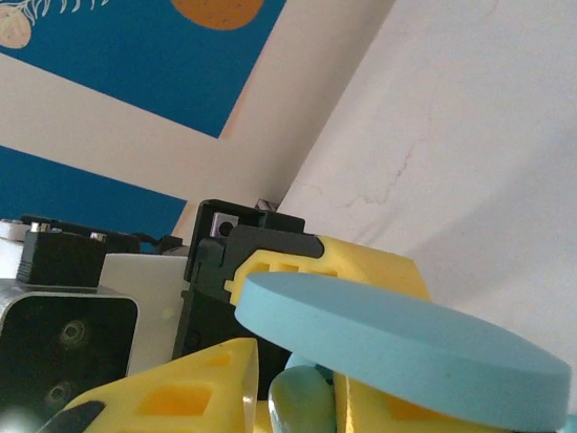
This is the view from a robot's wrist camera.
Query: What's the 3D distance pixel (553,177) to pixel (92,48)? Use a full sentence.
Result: The straight-line distance between pixel (553,177) and pixel (92,48) is 22.1 inches.
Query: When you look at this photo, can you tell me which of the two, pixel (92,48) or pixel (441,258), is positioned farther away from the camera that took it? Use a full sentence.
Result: Of pixel (92,48) and pixel (441,258), the one sitting further away is pixel (92,48).
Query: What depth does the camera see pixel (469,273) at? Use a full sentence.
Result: Relative to the camera, pixel (469,273) sits at a depth of 15.6 inches.
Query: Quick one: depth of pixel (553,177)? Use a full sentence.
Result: The camera is separated from pixel (553,177) by 14.0 inches.
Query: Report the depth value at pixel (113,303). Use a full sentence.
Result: Relative to the camera, pixel (113,303) sits at a depth of 5.0 inches.
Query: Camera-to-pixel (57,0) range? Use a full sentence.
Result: The depth of pixel (57,0) is 19.8 inches.
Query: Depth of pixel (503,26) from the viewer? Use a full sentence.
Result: Pixel (503,26) appears at a camera distance of 17.2 inches.
